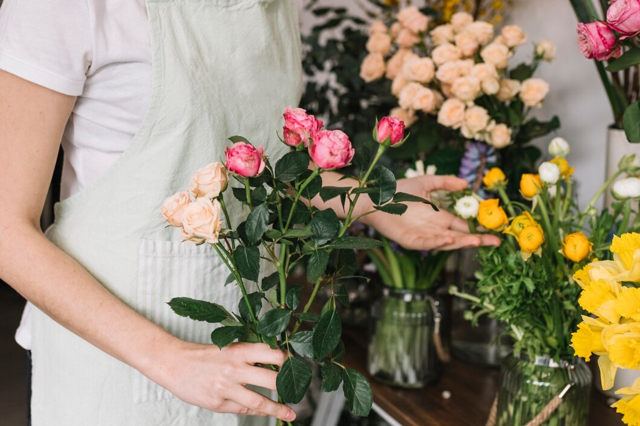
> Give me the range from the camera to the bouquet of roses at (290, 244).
Depth: 1.21 m.
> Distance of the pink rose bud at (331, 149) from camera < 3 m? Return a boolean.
true
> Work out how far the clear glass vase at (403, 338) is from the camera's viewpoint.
Approximately 1.75 m.
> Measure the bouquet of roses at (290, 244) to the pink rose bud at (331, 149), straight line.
Straight line: 0.15 m.
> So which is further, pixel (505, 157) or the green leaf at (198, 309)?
Pixel (505, 157) is deeper.
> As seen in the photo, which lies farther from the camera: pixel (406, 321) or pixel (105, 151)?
Pixel (406, 321) sits farther back.
